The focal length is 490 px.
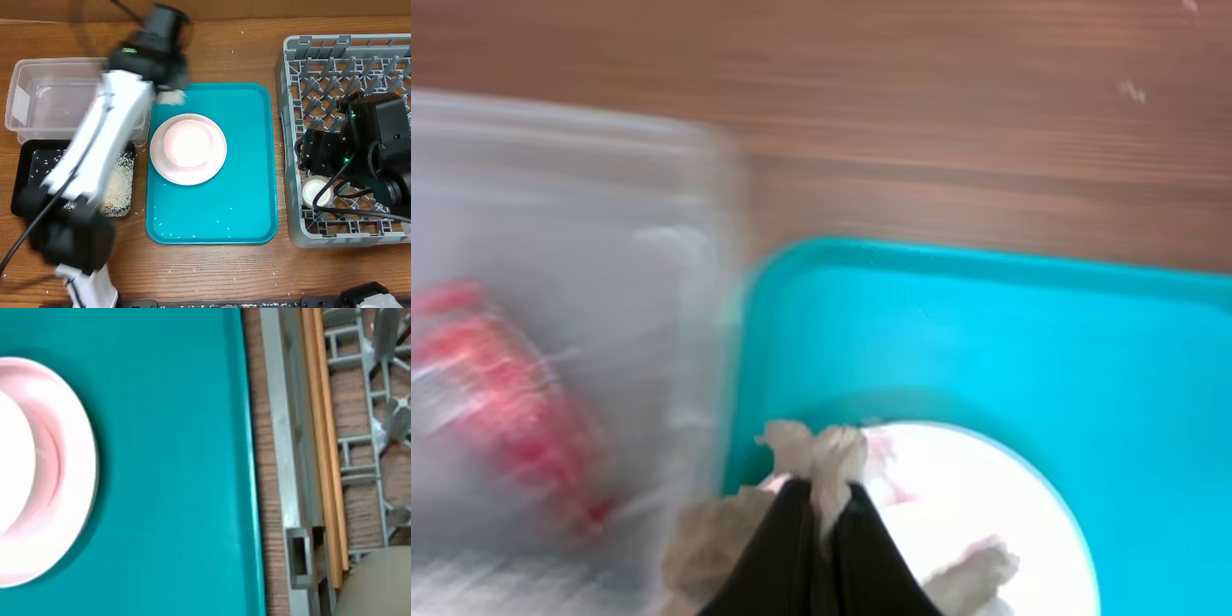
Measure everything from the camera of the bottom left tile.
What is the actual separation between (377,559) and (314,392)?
0.356 ft

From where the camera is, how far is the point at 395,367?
318 mm

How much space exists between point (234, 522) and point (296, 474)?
11.2 centimetres

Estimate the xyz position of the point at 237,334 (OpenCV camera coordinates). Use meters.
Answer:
(0.021, -0.088, 0.344)

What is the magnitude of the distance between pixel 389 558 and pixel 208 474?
0.141 meters

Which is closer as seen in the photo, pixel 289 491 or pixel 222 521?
pixel 289 491

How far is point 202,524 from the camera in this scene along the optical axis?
1.142ft

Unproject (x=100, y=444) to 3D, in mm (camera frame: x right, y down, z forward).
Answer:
(-83, -13, 382)

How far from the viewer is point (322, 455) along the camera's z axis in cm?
29.9

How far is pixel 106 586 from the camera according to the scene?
1.197ft

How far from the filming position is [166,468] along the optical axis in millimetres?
362

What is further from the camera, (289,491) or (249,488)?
(249,488)

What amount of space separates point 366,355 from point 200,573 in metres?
0.183

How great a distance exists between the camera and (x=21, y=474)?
0.391m

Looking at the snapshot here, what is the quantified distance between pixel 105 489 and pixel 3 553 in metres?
0.101

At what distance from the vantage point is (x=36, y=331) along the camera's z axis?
414mm

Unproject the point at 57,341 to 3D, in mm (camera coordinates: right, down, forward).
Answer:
(-123, -99, 407)

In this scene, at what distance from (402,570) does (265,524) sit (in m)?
0.111

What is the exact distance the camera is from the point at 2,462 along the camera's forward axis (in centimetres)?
39.9

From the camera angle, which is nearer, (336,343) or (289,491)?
(289,491)

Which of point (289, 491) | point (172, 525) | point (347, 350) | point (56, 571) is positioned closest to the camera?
point (289, 491)

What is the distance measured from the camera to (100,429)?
384 mm

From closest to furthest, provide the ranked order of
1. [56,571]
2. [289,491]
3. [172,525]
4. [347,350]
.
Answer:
[289,491]
[347,350]
[172,525]
[56,571]
